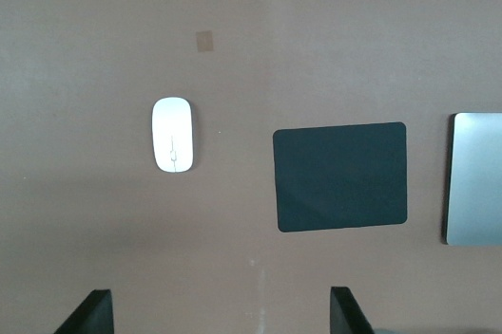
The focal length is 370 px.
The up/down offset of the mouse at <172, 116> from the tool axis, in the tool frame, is 0.087 meters up.
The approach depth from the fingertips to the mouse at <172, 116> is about 0.396 meters.
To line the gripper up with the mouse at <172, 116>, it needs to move 0.101 meters to the left.
